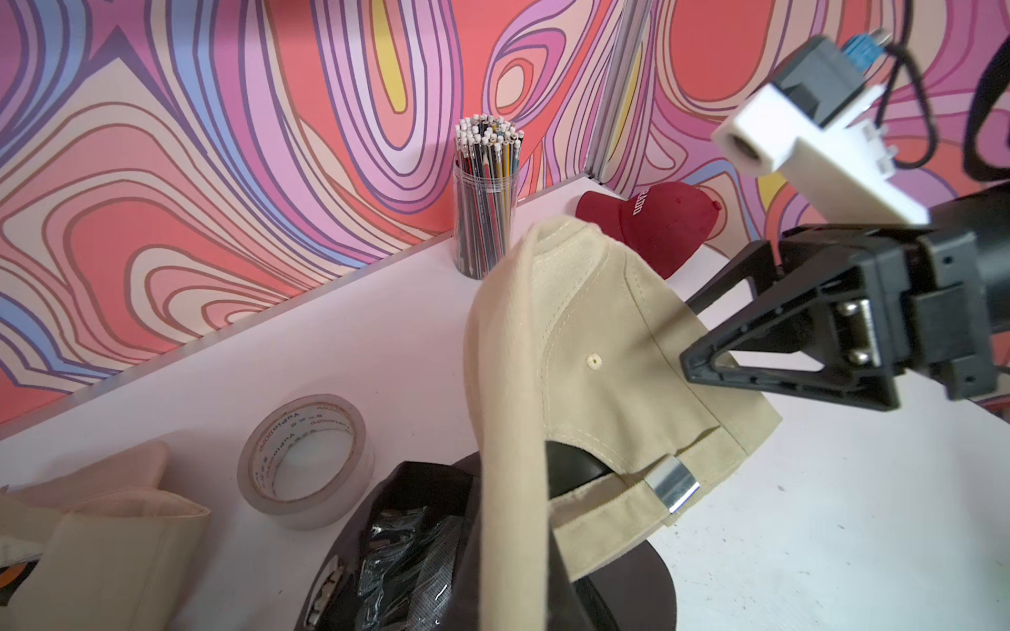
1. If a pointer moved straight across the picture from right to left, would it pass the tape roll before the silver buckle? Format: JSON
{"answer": "no"}
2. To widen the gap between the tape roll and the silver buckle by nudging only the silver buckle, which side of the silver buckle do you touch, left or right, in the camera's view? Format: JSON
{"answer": "left"}
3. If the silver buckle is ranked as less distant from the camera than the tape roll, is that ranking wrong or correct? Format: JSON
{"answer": "correct"}
